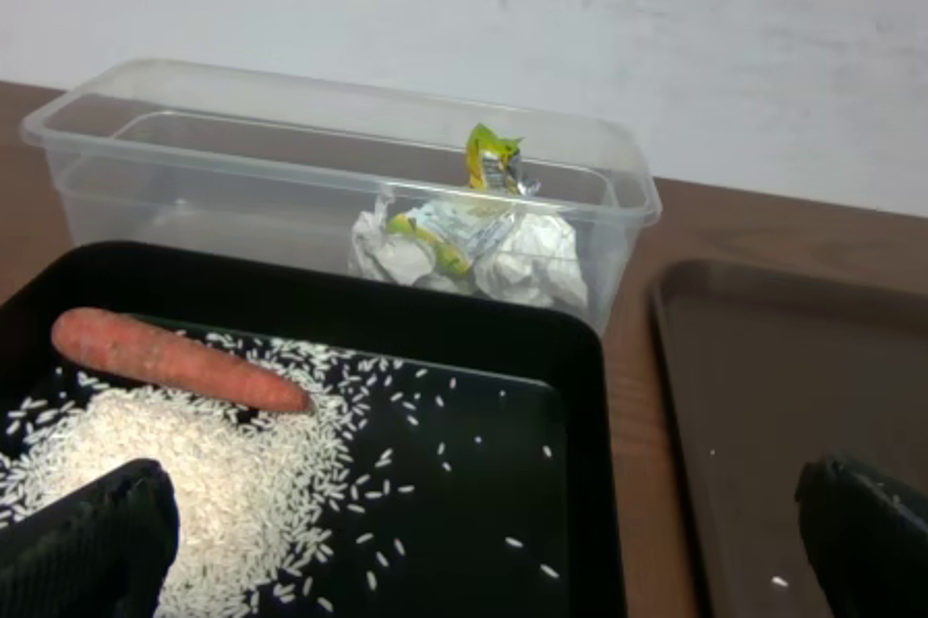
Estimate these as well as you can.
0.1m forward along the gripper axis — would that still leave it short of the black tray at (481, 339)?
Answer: Yes.
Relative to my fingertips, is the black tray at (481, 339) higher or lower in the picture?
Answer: Higher.
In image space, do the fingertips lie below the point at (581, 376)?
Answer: Yes.
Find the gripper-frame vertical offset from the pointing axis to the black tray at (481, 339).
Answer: Down by 0.123m.
